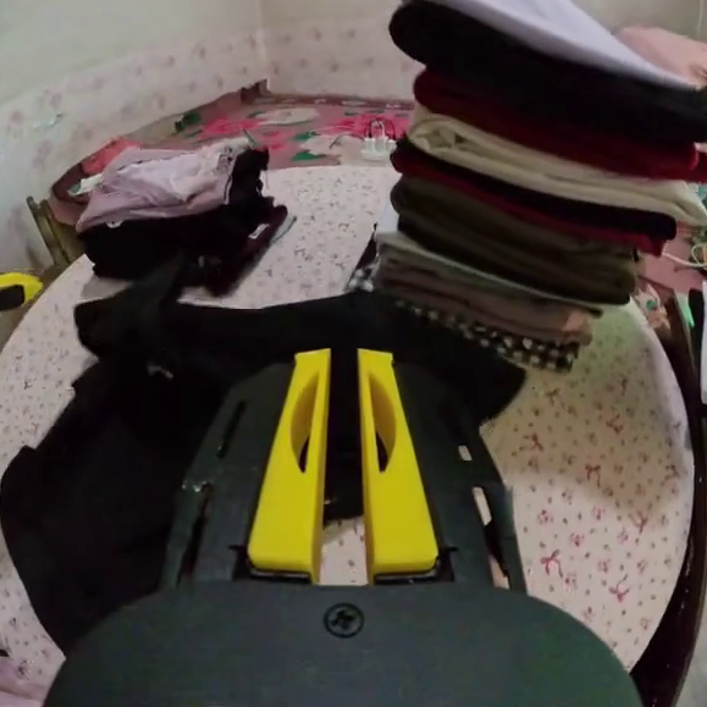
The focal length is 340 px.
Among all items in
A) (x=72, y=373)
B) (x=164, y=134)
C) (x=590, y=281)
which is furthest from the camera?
(x=164, y=134)

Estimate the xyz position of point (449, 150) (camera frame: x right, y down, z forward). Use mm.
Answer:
(124, -256, 382)

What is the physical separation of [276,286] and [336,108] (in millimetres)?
2392

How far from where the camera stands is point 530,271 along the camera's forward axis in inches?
18.32

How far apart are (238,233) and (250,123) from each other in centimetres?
203.5

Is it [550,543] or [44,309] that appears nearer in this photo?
[550,543]

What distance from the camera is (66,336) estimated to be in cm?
65.5

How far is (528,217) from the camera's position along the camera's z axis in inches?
16.31

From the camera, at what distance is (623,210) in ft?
1.156

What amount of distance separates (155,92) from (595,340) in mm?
3137

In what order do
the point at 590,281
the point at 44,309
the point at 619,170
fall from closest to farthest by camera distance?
the point at 619,170 → the point at 590,281 → the point at 44,309

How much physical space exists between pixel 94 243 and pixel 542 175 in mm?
941

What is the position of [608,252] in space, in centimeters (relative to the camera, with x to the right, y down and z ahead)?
(38.0, -15.0, 41.5)

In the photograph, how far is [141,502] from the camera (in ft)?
1.340

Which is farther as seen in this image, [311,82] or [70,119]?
[311,82]

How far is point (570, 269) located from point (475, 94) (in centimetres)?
28.0

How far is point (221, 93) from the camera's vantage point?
2439 mm

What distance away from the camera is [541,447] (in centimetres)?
47.6

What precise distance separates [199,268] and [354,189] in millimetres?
579

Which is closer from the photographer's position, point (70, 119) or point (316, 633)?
point (316, 633)

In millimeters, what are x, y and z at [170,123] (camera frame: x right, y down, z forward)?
(-1481, -1888, 2190)

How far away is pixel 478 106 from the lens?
0.332 meters

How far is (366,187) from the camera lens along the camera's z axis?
3.361ft
